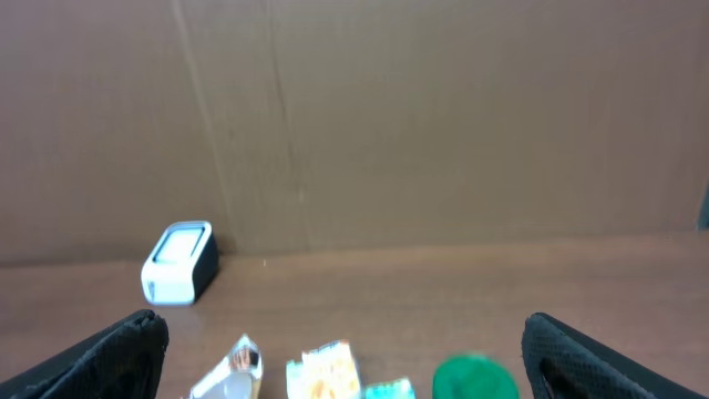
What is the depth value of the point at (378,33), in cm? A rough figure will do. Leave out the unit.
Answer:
53
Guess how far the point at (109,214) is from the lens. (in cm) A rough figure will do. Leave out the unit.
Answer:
71
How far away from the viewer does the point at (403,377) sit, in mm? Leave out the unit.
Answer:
392
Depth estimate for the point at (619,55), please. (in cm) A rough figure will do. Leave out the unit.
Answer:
50
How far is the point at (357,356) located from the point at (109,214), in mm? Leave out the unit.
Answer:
590
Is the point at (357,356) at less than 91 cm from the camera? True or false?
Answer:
true
